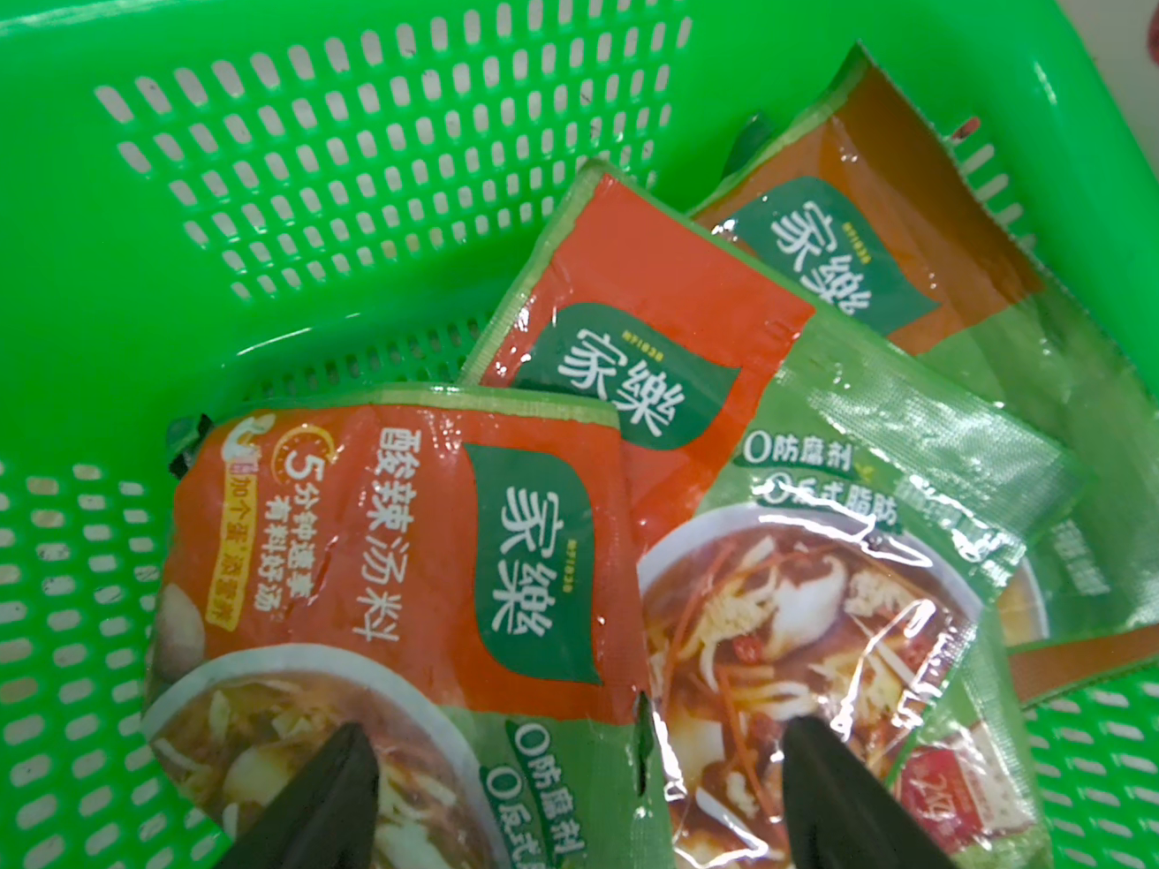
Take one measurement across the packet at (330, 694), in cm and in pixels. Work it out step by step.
Actual size ≈ 11.3 cm
Opposite edges: (144, 718), (642, 656)
Apparent size = √((642 - 144)² + (718 - 656)²) = 502 px
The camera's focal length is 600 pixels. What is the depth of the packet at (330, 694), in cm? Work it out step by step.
Depth = focal length × actual size / apparent size = 600 × 11.3 / 502 = 13.5 cm
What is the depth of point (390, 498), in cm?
12.6
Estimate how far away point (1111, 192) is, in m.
0.122
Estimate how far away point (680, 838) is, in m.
0.128
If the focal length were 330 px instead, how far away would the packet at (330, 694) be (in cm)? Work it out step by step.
Depth = focal length × actual size / apparent size = 330 × 11.3 / 502 = 7.4 cm
